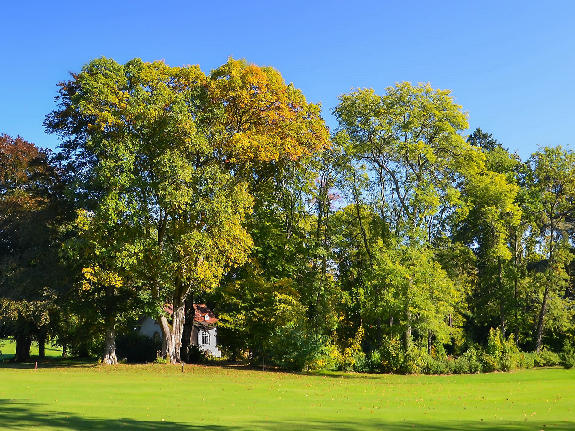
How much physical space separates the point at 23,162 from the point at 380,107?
903 inches

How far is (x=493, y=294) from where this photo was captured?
35.8 metres

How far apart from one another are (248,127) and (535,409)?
21514 millimetres

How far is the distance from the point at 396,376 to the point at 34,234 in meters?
21.4

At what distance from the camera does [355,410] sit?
14.4 metres

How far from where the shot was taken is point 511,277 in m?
35.1

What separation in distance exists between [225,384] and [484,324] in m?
22.5

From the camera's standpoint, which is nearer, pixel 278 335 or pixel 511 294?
pixel 278 335

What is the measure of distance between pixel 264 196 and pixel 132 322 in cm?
1147

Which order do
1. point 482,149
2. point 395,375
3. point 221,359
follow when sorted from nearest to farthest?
1. point 395,375
2. point 221,359
3. point 482,149

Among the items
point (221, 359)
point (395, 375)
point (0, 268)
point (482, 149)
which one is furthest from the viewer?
point (482, 149)

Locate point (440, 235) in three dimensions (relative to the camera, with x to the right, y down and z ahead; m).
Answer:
(10.67, 1.39, 36.68)

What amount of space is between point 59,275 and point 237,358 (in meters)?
15.3

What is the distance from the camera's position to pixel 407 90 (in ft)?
101

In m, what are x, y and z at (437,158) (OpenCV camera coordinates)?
(9.07, -3.45, 31.54)

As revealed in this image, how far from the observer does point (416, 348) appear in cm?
2851

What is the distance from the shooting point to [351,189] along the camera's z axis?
3166 centimetres

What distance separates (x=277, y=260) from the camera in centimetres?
3332

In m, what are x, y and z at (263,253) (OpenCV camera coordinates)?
(-1.49, 2.43, 33.84)

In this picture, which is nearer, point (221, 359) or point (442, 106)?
point (442, 106)

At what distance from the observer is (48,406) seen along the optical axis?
45.1 feet

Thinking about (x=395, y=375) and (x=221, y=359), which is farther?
(x=221, y=359)

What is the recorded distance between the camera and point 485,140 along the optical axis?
5160cm
